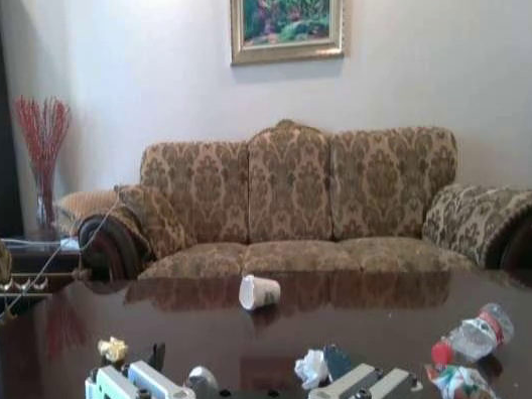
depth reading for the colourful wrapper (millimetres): 424
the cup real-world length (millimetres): 108
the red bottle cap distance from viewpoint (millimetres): 556
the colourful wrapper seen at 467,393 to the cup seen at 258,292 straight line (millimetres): 488
